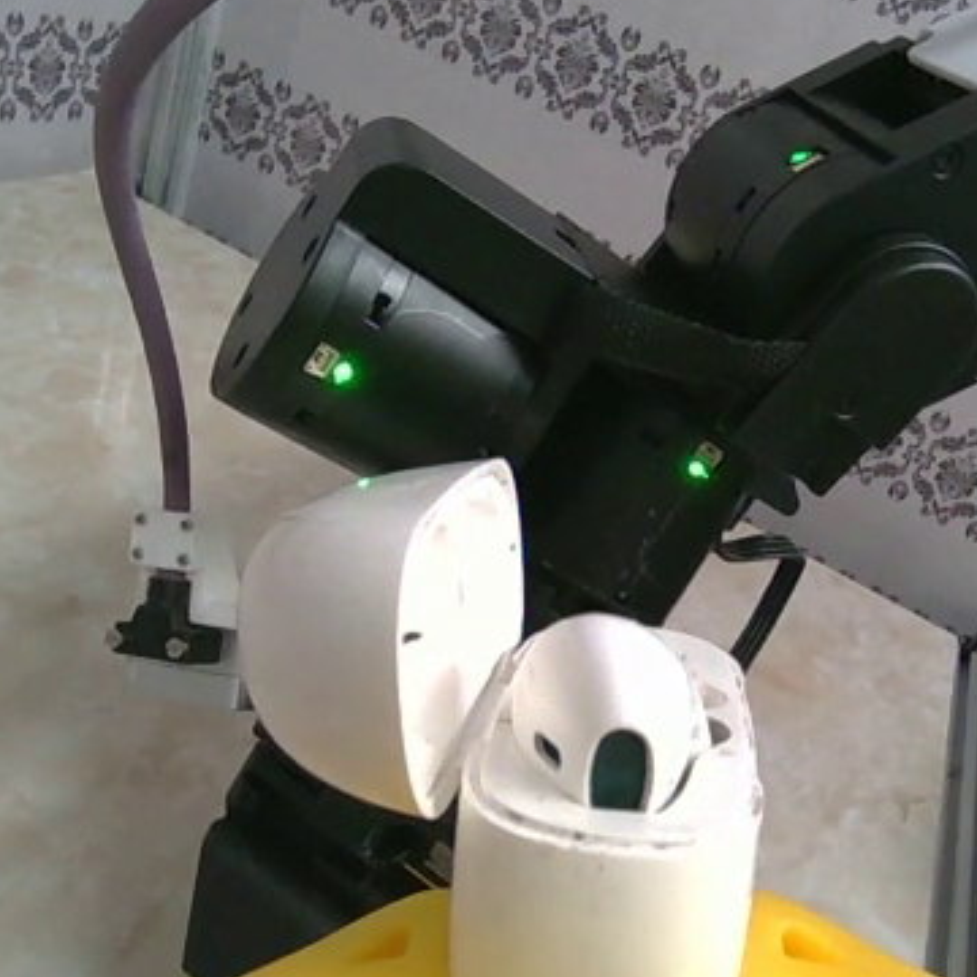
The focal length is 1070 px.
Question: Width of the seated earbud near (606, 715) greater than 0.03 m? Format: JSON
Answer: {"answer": false}

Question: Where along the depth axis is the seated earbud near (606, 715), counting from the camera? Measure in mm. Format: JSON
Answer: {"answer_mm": 67}

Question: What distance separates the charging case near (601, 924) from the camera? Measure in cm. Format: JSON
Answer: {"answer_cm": 6.4}

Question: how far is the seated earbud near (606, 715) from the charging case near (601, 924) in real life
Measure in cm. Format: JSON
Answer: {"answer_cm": 1.3}

